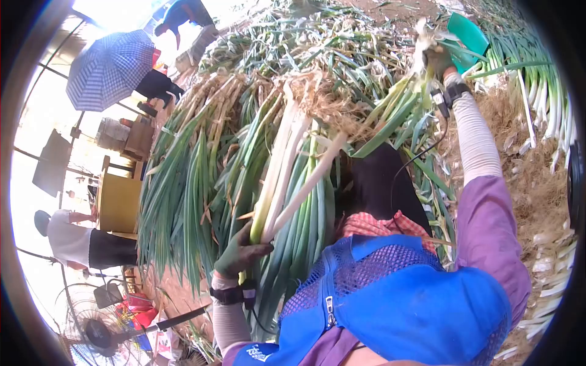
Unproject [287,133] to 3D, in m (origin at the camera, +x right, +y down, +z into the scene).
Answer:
(-0.018, -0.107, 0.363)

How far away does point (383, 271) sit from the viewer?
0.226 metres

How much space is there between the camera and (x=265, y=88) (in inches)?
36.58

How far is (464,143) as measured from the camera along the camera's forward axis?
0.252 m

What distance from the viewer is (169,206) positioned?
0.690m

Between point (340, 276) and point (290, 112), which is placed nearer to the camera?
point (340, 276)

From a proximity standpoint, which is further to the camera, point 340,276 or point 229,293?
point 229,293

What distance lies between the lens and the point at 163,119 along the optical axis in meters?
2.019

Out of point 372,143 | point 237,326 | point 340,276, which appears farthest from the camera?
point 372,143

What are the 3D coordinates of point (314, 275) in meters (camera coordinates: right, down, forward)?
(0.033, 0.168, 0.331)

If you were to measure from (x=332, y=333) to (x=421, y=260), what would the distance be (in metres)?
0.167

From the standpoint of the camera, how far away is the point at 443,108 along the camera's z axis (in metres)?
0.294

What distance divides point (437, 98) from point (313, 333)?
0.498 meters

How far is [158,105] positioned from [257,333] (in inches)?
125.14

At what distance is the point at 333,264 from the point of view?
0.339 metres

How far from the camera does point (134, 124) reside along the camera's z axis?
1.631 m

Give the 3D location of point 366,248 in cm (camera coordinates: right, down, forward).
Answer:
(12.3, 10.6, 30.1)

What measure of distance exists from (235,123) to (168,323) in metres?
1.259

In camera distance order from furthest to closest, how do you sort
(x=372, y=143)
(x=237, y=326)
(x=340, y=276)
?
(x=372, y=143), (x=237, y=326), (x=340, y=276)

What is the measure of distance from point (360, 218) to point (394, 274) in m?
0.298

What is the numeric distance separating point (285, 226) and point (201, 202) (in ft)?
1.323

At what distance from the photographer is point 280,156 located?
369mm

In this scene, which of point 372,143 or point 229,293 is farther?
point 372,143
